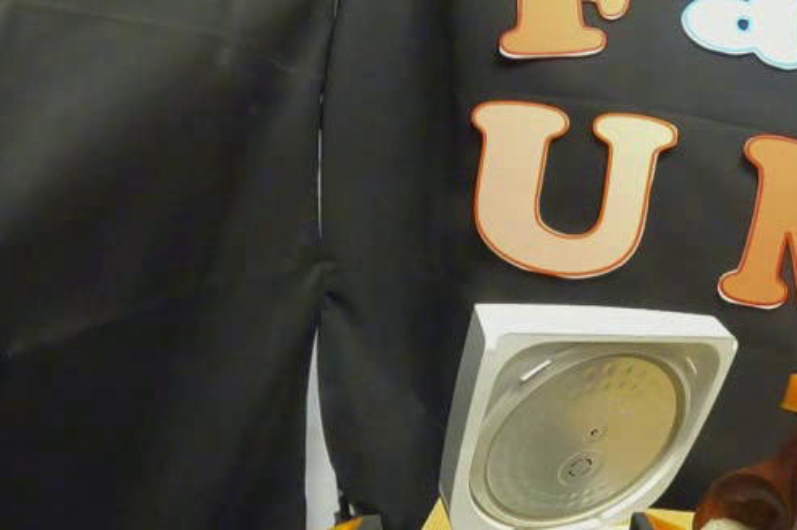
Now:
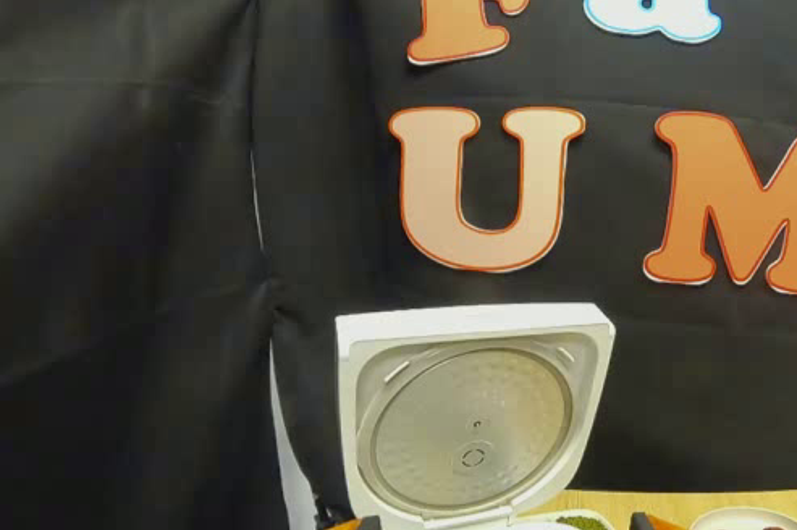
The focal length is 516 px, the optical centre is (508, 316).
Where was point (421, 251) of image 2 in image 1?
[491, 248]
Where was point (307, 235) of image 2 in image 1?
[372, 221]
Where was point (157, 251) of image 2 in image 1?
[215, 220]
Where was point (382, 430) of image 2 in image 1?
[503, 431]
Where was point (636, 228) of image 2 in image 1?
[715, 247]
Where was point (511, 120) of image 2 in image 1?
[602, 124]
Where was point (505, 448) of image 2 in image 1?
[610, 459]
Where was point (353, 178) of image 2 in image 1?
[421, 166]
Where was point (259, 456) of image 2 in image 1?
[287, 448]
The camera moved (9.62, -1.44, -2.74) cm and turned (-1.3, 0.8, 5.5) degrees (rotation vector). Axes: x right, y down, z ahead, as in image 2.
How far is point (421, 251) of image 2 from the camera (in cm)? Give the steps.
Match in image 1: (491, 248)
Lens distortion: too large to triangulate
Estimated depth ~ 84.6 cm
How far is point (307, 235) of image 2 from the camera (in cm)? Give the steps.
Match in image 1: (372, 221)
Lens distortion: too large to triangulate
Estimated depth ~ 86.2 cm
